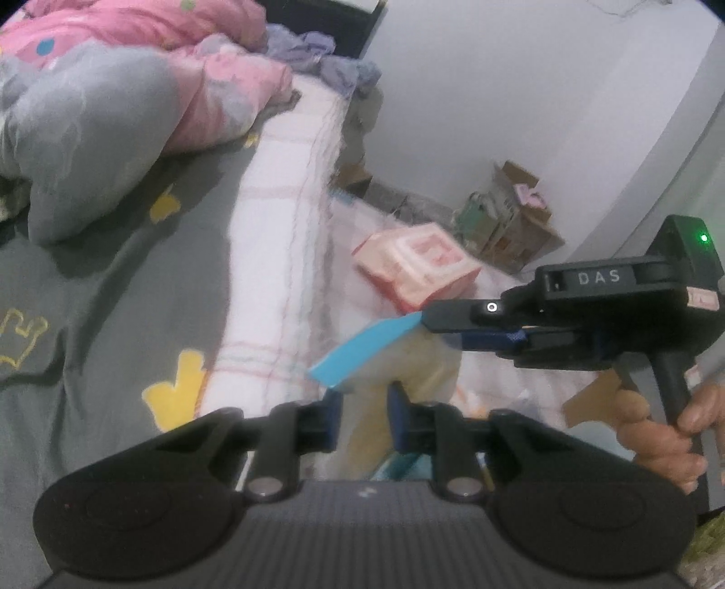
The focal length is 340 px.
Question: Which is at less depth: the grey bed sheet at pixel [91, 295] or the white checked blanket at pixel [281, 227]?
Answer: the grey bed sheet

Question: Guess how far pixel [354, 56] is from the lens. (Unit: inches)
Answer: 50.7 inches

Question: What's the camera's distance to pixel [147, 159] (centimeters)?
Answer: 26.3 centimeters

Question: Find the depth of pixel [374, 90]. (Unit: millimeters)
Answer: 1456 millimeters

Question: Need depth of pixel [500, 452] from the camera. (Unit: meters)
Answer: 0.078 meters

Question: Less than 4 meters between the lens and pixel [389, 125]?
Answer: yes

